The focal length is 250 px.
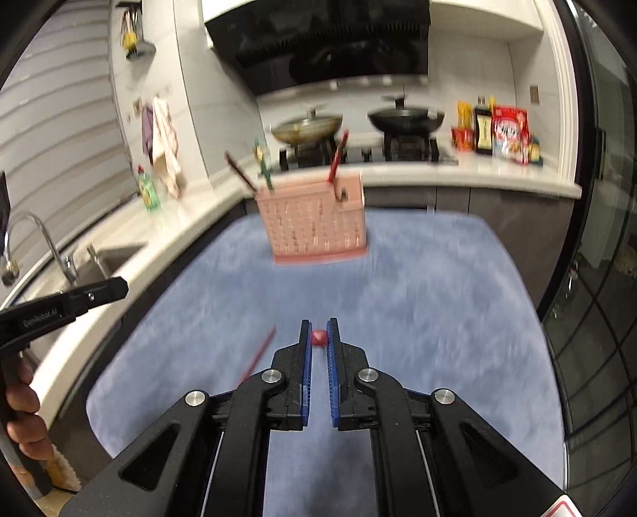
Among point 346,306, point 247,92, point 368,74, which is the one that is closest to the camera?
point 346,306

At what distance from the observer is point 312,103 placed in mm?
1105

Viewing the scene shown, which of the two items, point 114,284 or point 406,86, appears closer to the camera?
point 114,284

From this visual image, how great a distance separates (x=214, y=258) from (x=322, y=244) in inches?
10.82

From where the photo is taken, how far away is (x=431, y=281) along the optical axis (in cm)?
37.6

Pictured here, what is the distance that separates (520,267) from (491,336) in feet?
2.573

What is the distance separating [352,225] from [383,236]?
115 millimetres

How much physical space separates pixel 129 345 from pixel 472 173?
995 millimetres

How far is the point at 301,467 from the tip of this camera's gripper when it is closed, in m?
0.176

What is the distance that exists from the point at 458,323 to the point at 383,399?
0.292 m

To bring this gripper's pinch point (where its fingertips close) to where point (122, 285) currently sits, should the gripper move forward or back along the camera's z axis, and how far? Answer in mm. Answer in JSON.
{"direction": "forward", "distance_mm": 23}

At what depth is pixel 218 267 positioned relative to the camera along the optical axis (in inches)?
20.12

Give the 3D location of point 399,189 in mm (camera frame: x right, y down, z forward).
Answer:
(255, -250, 740)

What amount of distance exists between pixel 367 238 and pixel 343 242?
0.086m

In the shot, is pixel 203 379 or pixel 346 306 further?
pixel 346 306

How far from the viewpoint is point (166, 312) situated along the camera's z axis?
41.2 centimetres

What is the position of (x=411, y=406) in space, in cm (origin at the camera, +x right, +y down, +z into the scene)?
(3.0, 4.6, 6.9)

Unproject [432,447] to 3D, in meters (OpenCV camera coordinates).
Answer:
(0.034, 0.054, 0.054)

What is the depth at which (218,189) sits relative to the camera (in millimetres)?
884

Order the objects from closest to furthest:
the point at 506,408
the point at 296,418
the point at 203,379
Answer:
the point at 296,418, the point at 506,408, the point at 203,379

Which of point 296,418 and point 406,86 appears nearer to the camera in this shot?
point 296,418

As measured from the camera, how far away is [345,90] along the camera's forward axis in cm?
103.1

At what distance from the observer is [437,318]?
1.032ft

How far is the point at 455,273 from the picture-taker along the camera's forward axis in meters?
0.382

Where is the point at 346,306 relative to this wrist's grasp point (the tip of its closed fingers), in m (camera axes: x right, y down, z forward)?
(0.039, 0.023, 0.236)

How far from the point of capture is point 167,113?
0.692 meters

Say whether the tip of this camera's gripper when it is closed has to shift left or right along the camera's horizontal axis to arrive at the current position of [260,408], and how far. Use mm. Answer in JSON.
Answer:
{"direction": "left", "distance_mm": 19}
